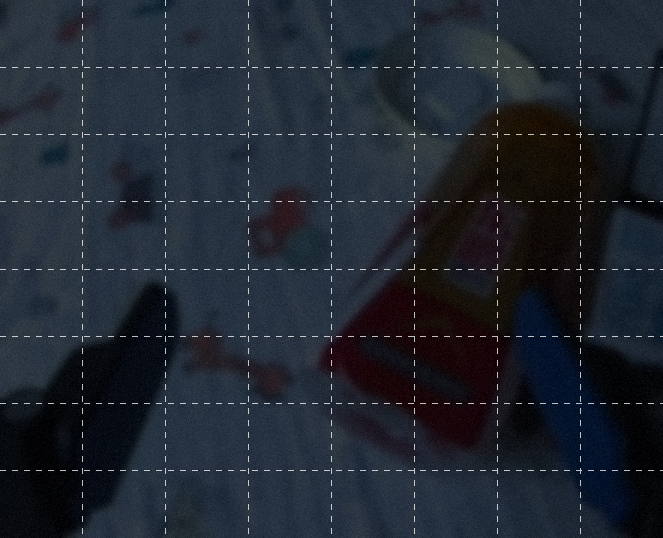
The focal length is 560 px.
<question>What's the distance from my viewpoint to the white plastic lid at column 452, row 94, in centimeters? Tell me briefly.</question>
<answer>Its depth is about 29.1 centimetres.</answer>
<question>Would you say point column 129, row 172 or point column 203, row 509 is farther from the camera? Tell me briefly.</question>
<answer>Point column 129, row 172, by depth.</answer>
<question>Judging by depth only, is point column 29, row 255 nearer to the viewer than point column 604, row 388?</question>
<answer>no</answer>
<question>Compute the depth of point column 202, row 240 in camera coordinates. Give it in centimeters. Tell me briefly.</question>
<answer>That's 25.8 centimetres.</answer>
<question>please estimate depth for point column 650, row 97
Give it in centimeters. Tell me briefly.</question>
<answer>I'd estimate 27.2 centimetres.</answer>
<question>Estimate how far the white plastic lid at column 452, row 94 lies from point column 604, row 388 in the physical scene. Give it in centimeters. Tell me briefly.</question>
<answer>Roughly 23.9 centimetres in a straight line.</answer>
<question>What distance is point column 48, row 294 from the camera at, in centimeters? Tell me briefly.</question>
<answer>It's about 24.4 centimetres away.</answer>
